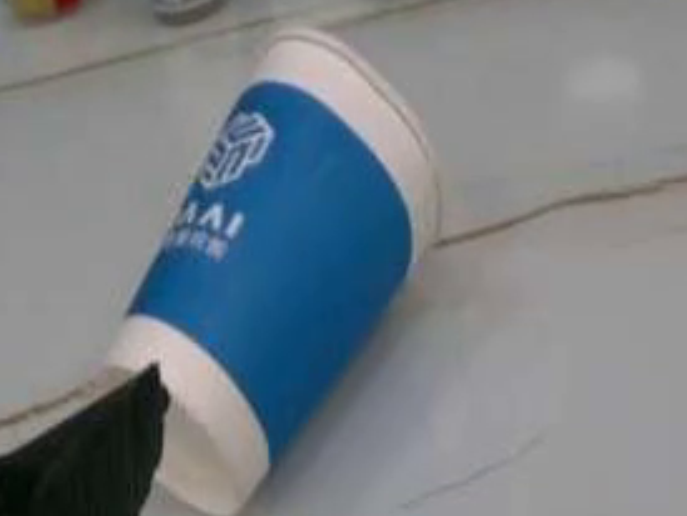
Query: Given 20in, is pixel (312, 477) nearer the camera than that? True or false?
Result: true
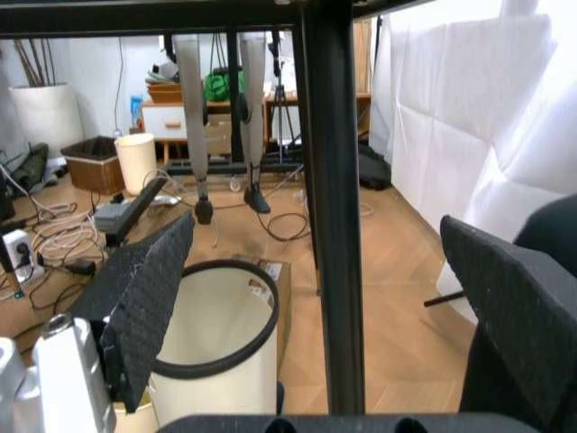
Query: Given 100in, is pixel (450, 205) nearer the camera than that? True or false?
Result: true
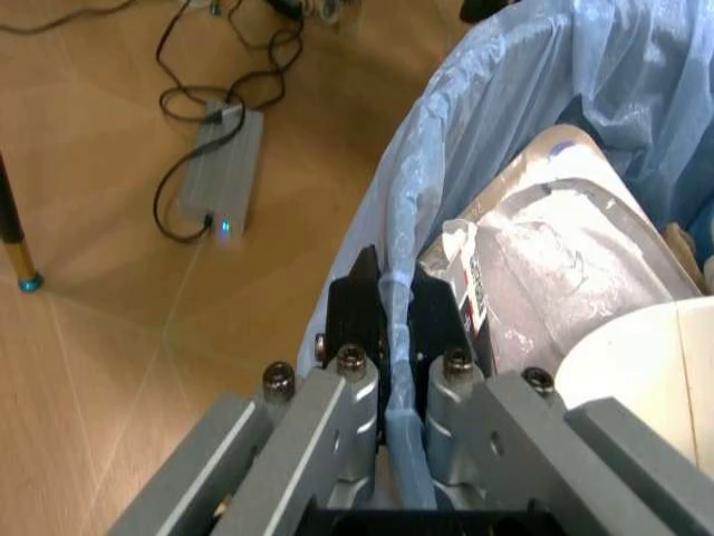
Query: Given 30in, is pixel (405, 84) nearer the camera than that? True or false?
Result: false
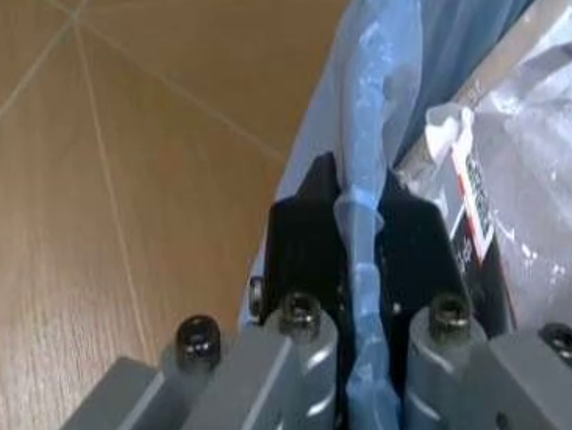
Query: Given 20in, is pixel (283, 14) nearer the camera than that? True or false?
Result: true
